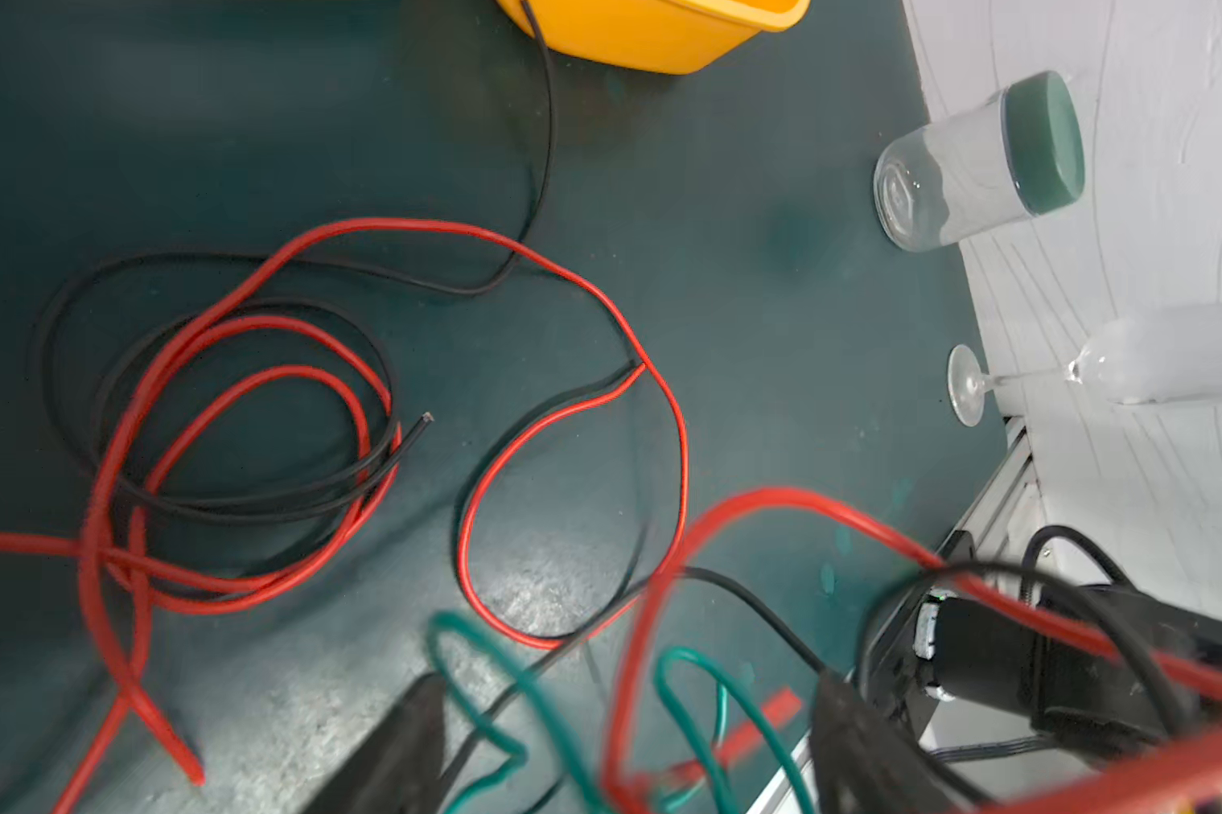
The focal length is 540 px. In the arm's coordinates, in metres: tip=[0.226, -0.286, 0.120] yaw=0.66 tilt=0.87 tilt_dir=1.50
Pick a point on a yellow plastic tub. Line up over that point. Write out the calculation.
Yellow plastic tub: at (636, 2)
Spot straight below the gripper: (408, 605)
Gap right in the picture: about 0.056 m
Gap up in the picture: about 0.204 m
Picture right, in the arm's axes = (cos(yaw), sin(yaw)) = (cos(0.66), sin(0.66)) = (0.790, 0.613)
Picture up, in the arm's axes = (-sin(yaw), cos(yaw)) = (-0.613, 0.790)
Move = gap right * picture right + gap up * picture up = 0.056 * (0.790, 0.613) + 0.204 * (-0.613, 0.790) = (-0.081, 0.195) m
Target = tip + move = (0.226, -0.286) + (-0.081, 0.195) = (0.145, -0.091) m
Distance to move = sqrt((-0.081)^2 + 0.195^2) = 0.211 m
Lined up before the move (within 0.02 m)? 0.211 >= 0.02, so no
